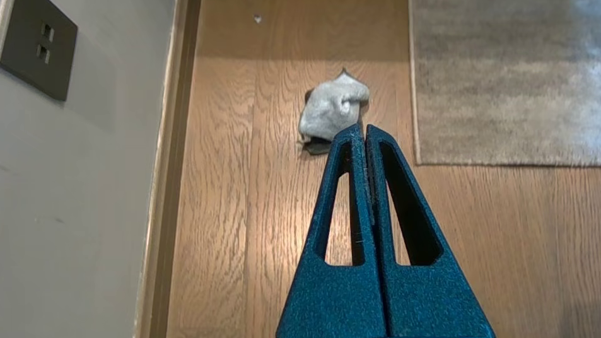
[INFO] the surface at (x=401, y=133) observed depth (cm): 70
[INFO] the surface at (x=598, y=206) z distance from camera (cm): 66
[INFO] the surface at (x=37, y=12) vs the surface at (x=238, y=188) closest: surface at (x=37, y=12)
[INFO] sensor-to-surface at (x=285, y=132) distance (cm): 72
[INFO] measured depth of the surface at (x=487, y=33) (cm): 73
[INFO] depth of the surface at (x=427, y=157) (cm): 69
